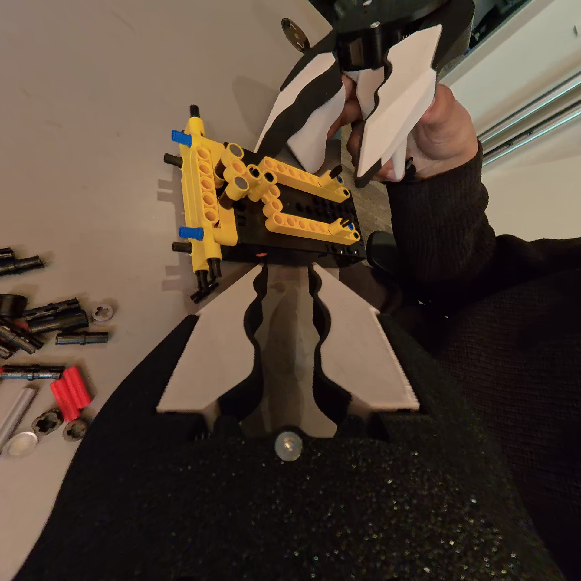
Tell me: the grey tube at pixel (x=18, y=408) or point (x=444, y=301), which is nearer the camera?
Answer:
the grey tube at pixel (x=18, y=408)
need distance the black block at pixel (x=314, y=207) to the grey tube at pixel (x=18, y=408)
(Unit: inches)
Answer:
6.4 inches
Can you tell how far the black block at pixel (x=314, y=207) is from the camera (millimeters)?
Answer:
160 millimeters
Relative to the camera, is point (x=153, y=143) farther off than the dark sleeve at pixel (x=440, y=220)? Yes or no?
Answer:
no
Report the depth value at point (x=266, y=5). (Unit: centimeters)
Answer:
22.2 centimeters
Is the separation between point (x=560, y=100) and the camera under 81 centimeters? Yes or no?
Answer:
no
